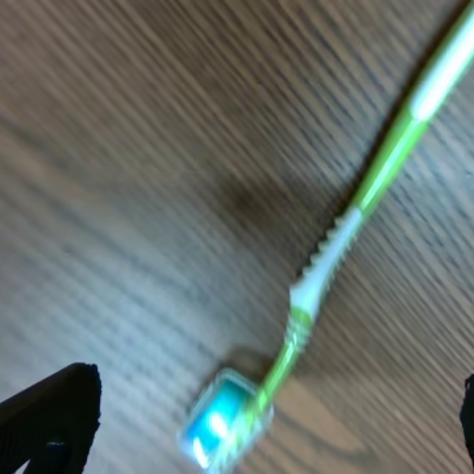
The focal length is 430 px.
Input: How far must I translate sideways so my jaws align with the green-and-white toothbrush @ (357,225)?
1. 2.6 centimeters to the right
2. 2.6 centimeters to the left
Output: 1
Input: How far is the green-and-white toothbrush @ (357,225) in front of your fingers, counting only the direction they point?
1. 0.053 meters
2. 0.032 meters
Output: 1
